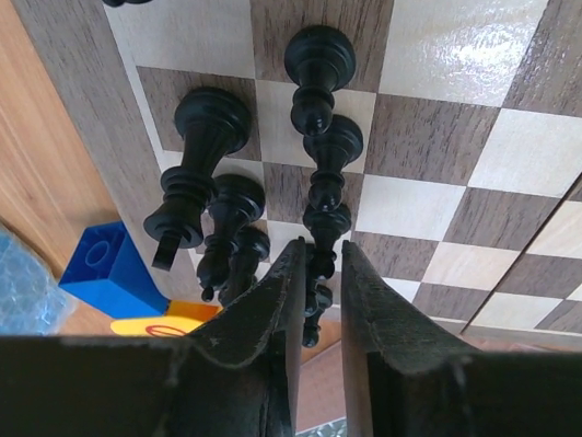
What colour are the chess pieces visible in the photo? The visible chess pieces are black.
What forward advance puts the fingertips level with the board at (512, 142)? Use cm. The board at (512, 142): 0.6 centimetres.
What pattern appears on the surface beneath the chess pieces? The surface has a checkered pattern of alternating light and dark squares.
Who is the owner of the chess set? The photo cannot tell.
